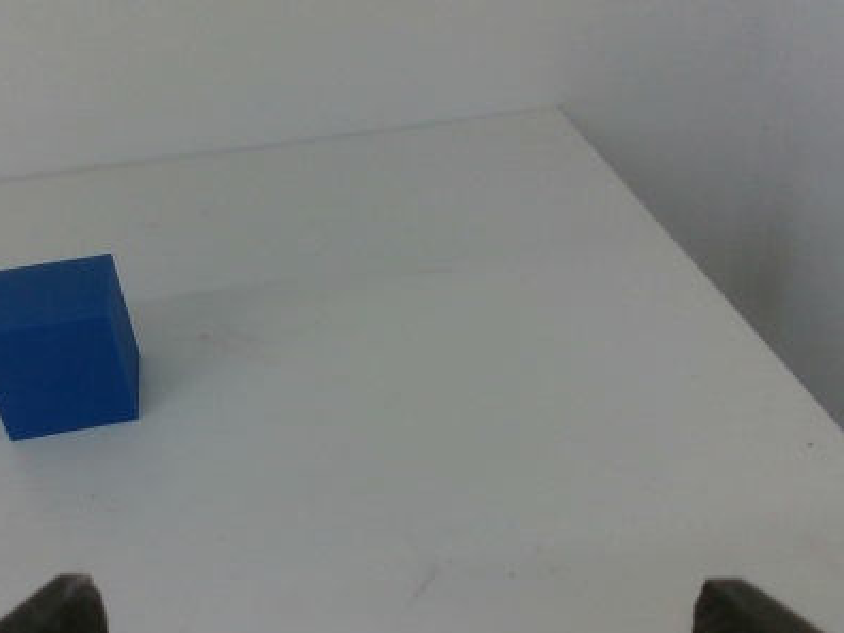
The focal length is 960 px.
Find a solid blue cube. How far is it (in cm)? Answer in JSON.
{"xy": [54, 339], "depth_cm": 36.1}
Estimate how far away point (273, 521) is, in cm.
33.6
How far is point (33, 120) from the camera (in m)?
0.60
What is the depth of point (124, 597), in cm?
31.3
